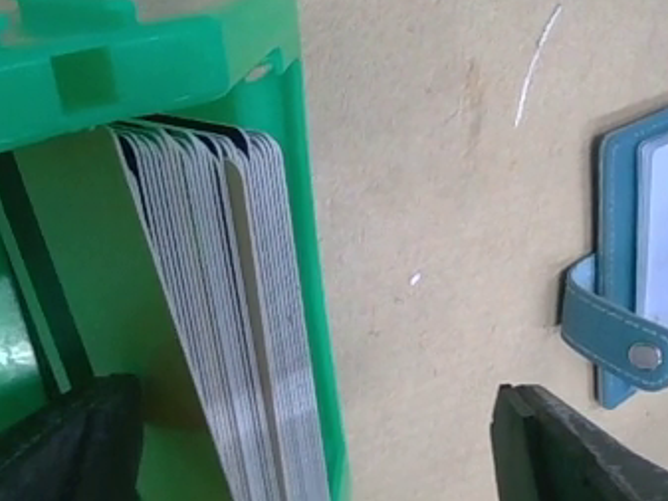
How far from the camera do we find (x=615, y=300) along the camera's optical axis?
279 millimetres

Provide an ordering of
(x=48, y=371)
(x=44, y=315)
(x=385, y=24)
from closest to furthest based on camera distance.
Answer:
1. (x=44, y=315)
2. (x=48, y=371)
3. (x=385, y=24)

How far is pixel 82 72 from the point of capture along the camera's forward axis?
0.098 meters

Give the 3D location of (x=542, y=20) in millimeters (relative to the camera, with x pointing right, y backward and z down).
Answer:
(59, -239, -65)

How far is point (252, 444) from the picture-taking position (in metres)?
0.152

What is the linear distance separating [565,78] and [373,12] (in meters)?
0.073

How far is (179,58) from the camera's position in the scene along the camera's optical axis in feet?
0.341

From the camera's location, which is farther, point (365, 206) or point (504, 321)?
point (504, 321)

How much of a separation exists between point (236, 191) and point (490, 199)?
12.9cm

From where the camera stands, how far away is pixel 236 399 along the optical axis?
0.147 m

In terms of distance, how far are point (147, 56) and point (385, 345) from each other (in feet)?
0.503

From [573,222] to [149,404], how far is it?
0.167 m

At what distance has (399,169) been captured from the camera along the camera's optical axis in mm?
226

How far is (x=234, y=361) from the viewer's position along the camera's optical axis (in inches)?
5.71

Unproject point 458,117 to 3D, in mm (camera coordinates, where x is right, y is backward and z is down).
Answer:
(34, -233, -36)

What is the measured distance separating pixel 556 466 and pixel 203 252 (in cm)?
6.3

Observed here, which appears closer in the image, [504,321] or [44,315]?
[44,315]

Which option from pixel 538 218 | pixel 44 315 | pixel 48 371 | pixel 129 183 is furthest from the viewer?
pixel 538 218

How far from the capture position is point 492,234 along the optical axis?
25.3 centimetres

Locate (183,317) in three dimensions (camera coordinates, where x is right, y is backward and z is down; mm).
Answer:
(-24, -136, 11)

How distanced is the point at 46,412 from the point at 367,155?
12.0 cm

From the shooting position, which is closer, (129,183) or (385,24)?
(129,183)

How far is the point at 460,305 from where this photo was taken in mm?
254
